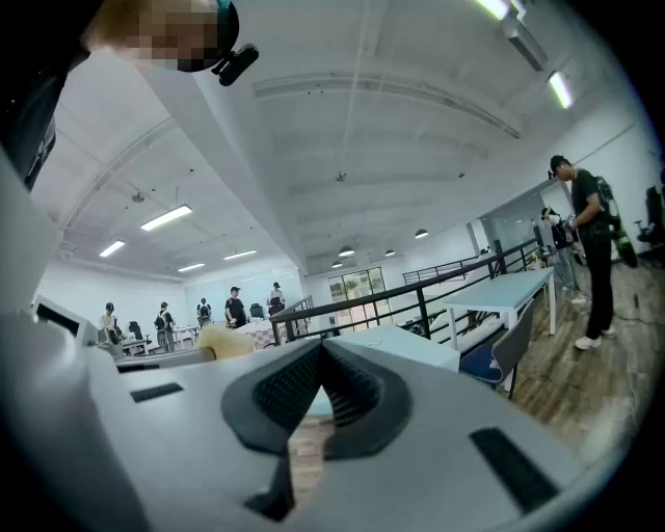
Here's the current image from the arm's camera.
What is the Euclidean distance between the point at (460, 251) and the scrubber at (225, 342)? No need to be exact. Reply in plain English. Answer: 6.7 m or so.
Need the closer of the point at (339, 204) and the scrubber at (225, 342) to the camera. Reply in plain English. Answer: The scrubber at (225, 342), by the look of it.
Which is nearer in depth, the point at (428, 141) or the point at (369, 246)? Reply in plain English. Answer: The point at (428, 141), by the look of it.
farther from camera: the point at (460, 251) or the point at (351, 145)? Reply in plain English. Answer: The point at (460, 251), by depth.
